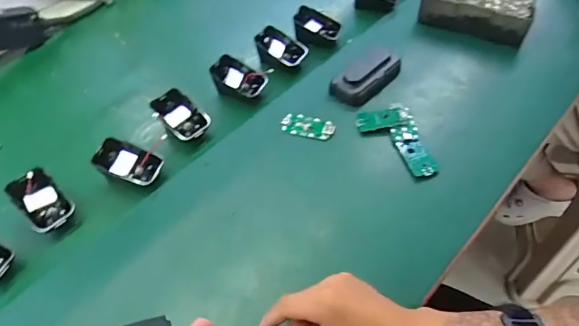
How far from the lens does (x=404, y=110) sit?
0.545 m

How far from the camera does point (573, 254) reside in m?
0.907

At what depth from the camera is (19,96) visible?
2.202 feet

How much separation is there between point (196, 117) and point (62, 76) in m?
0.301

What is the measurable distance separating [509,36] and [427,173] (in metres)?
0.298

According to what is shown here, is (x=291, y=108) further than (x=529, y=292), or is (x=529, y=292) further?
(x=529, y=292)

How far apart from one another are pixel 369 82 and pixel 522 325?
0.336 metres

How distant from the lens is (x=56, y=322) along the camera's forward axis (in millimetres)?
470

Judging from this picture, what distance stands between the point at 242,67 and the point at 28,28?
34.2 centimetres

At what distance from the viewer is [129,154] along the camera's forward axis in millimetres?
520

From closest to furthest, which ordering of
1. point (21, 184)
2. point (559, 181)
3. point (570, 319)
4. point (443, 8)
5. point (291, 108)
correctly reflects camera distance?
1. point (570, 319)
2. point (21, 184)
3. point (291, 108)
4. point (443, 8)
5. point (559, 181)

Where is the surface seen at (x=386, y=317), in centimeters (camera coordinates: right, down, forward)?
(7.7, 12.3, 33.4)

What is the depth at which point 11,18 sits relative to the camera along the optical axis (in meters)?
0.673

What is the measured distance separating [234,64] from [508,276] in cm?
91.4

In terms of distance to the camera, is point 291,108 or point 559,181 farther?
point 559,181

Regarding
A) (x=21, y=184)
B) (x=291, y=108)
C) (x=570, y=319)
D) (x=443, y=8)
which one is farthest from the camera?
(x=443, y=8)

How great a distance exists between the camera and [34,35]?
0.699m

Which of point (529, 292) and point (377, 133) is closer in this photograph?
point (377, 133)

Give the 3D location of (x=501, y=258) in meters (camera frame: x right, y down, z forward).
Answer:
(0.557, 0.248, 1.090)

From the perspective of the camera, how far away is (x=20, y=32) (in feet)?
2.227

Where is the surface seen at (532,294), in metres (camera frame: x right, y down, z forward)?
(0.615, 0.332, 1.041)

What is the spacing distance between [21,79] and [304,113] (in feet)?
1.442

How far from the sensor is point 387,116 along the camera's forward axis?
53.7 centimetres
